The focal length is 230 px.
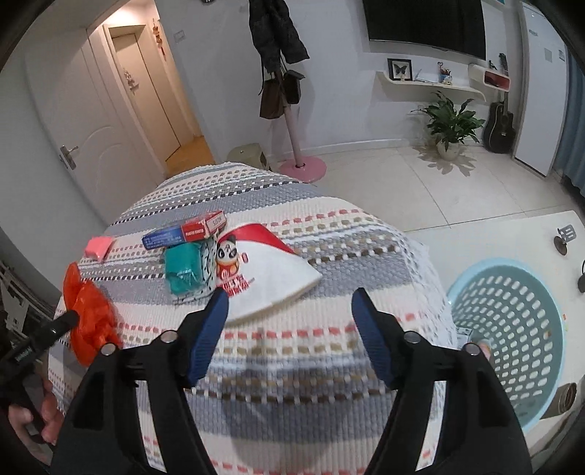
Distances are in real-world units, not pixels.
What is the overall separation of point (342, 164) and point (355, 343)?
1592 millimetres

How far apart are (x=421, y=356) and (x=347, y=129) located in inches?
70.73

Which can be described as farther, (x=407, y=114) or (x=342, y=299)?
(x=407, y=114)

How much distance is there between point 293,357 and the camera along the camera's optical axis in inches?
6.27

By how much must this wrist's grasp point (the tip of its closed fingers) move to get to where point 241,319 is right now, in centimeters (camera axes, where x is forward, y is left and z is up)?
(4.5, 4.3, -3.2)

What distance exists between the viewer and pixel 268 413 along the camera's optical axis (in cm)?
13.2

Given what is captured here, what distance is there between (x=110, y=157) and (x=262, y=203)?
6.278 ft

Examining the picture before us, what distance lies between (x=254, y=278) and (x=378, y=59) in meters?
1.717

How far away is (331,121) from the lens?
1.529 metres

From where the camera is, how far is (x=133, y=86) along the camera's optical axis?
1732mm

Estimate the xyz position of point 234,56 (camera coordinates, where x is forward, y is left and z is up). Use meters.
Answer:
(1.135, 0.393, 1.238)

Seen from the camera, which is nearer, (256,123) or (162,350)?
(162,350)

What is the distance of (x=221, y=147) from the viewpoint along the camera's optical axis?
169.6cm

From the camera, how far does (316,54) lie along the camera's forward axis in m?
1.142

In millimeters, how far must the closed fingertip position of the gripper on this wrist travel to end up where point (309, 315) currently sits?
59

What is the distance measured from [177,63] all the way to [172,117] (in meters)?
1.727

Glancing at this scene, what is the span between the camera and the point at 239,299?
0.565ft

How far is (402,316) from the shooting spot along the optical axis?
16.0 cm

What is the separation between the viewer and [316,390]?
0.139 metres

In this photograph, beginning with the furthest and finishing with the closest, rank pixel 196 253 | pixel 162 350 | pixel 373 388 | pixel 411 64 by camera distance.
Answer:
pixel 411 64, pixel 196 253, pixel 373 388, pixel 162 350

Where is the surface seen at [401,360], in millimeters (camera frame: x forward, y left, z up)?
(64, -39, -43)

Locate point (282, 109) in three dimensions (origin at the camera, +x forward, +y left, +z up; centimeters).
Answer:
(120.5, 5.5, 76.9)

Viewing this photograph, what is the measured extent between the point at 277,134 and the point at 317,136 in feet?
1.011

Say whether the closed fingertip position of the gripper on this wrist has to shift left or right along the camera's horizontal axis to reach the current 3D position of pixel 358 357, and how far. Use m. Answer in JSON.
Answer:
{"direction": "right", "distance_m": 0.050}

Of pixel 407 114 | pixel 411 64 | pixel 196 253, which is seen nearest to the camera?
pixel 196 253

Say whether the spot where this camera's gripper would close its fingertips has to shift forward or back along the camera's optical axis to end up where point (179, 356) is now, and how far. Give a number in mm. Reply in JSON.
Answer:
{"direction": "back", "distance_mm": 64}

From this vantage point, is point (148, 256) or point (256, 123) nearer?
point (148, 256)
